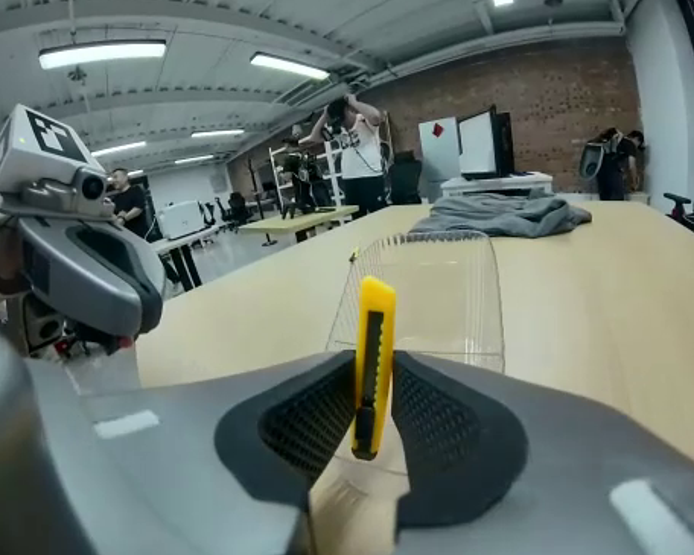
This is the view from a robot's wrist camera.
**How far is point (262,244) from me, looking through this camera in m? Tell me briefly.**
4.50 m, roughly.

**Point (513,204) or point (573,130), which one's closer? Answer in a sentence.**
It looks like point (513,204) is nearer.

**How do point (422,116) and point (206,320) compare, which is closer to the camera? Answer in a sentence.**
Point (206,320) is the nearer one.

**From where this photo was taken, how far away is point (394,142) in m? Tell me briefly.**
3.72 m.

